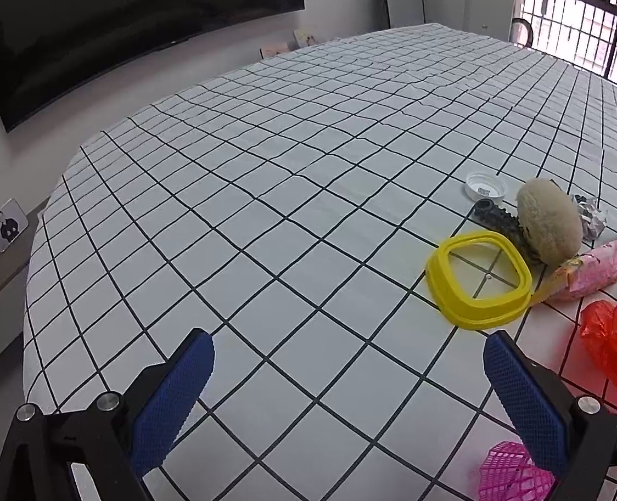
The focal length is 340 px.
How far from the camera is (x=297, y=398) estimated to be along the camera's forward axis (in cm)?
17.5

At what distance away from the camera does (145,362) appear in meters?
0.195

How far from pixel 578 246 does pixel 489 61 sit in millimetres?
635

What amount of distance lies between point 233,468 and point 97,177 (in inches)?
14.69

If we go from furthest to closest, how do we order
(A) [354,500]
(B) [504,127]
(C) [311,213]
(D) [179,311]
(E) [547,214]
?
1. (B) [504,127]
2. (C) [311,213]
3. (D) [179,311]
4. (E) [547,214]
5. (A) [354,500]

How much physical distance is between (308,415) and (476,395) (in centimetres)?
9.6

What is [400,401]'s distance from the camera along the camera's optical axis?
0.167 meters

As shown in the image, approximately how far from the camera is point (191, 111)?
46.1 centimetres

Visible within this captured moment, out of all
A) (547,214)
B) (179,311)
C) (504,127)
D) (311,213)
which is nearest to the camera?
(547,214)

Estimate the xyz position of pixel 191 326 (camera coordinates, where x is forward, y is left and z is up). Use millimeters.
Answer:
(213, 79, -51)

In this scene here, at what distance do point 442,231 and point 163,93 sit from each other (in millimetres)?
1360

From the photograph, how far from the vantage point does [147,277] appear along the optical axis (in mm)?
245

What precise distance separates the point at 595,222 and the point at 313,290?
0.253m

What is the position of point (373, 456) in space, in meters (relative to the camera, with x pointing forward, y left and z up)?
(0.149, -0.030, -0.107)

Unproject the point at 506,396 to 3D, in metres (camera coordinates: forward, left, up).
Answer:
(0.086, -0.061, -0.047)

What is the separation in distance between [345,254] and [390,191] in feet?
0.277

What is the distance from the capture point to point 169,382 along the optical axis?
84 mm

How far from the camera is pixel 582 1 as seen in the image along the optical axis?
6.067 ft

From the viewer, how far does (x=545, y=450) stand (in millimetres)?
56

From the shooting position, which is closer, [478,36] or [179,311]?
[179,311]

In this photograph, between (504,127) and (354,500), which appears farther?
(504,127)

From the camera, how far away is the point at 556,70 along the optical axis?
600 mm

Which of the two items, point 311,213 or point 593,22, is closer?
point 311,213
